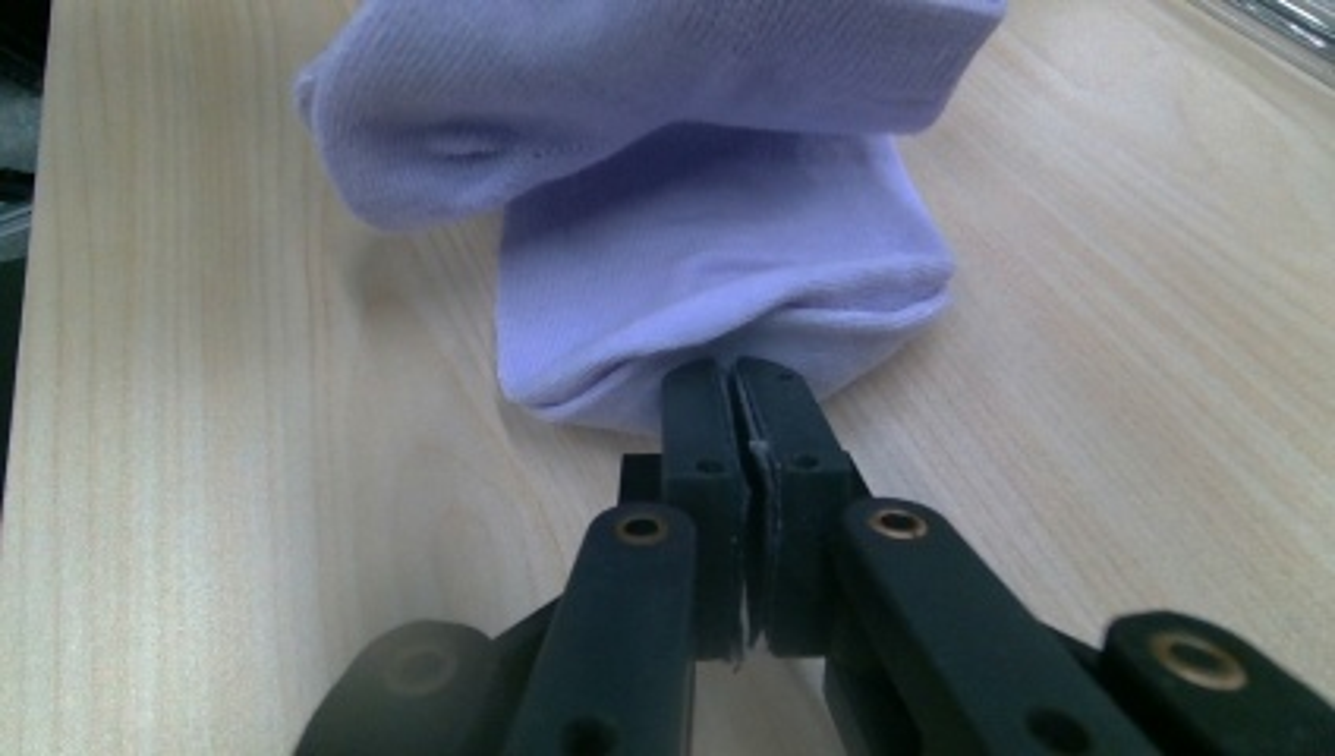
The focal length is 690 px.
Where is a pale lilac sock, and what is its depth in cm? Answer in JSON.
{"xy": [738, 244], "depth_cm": 10.5}
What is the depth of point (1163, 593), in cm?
9.7
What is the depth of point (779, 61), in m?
0.10
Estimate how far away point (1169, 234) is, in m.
0.13
